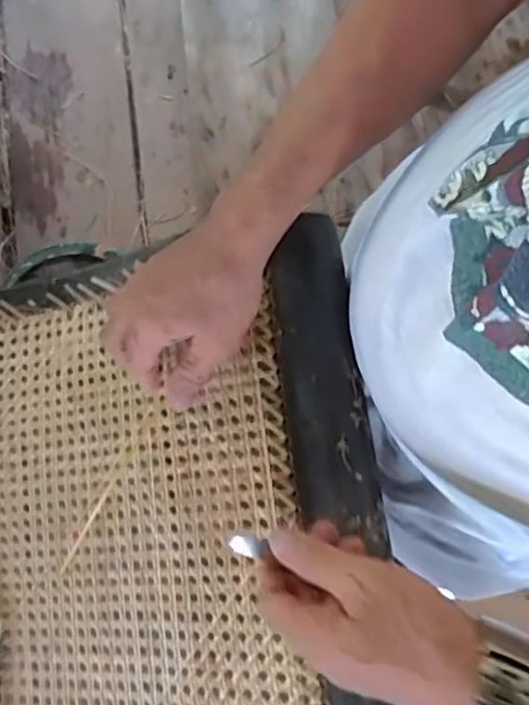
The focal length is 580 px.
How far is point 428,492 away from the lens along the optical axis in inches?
19.06

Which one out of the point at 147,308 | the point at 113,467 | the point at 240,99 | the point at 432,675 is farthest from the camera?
the point at 240,99

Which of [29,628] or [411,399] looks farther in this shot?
[29,628]

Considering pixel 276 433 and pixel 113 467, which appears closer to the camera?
pixel 276 433

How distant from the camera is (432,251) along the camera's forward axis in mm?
303

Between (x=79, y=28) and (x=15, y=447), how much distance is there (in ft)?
4.08

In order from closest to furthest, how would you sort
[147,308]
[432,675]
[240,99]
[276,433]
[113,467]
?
1. [432,675]
2. [147,308]
3. [276,433]
4. [113,467]
5. [240,99]

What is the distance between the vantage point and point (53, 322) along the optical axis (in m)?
0.53

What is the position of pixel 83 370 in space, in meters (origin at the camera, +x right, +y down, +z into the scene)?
(-0.163, 0.015, 0.509)

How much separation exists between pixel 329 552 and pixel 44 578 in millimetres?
276

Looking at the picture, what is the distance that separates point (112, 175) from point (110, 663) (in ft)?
3.62

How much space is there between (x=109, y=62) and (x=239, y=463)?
4.114 ft

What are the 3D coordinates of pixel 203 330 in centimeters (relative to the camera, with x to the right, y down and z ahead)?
(-4.1, -1.6, 38.2)

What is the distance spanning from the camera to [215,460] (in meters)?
0.45

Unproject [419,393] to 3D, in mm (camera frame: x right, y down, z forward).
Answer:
(82, 21, 327)

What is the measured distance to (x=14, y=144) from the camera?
1.31m

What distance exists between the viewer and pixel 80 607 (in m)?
0.48

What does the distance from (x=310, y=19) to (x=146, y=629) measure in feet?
4.69

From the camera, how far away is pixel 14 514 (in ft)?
1.66

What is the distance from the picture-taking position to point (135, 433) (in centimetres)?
47.9

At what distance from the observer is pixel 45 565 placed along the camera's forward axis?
49.3cm

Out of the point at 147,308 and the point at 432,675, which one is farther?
the point at 147,308

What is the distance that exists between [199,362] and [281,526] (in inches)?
5.17
